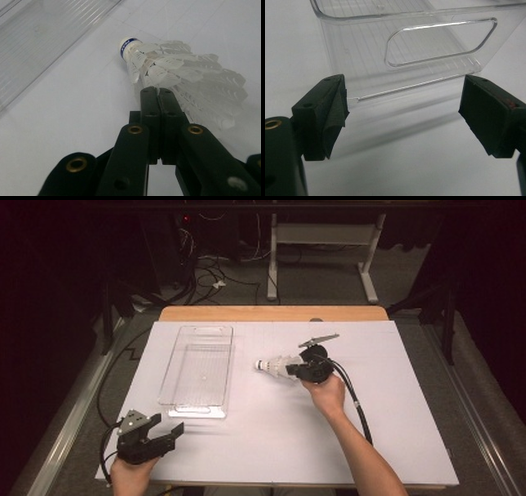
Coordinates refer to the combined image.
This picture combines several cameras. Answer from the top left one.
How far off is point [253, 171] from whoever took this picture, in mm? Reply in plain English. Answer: Point [253, 171] lies at roughly 55mm from the camera.
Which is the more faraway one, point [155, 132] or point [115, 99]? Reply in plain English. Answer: Of point [155, 132] and point [115, 99], the camera is farther from point [115, 99].
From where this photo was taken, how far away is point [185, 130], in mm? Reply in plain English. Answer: From the viewpoint of this photo, point [185, 130] is 73mm away.
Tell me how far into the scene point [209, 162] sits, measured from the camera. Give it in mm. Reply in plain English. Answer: The depth of point [209, 162] is 54mm.
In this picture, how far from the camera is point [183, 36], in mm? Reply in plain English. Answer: The depth of point [183, 36] is 194mm.
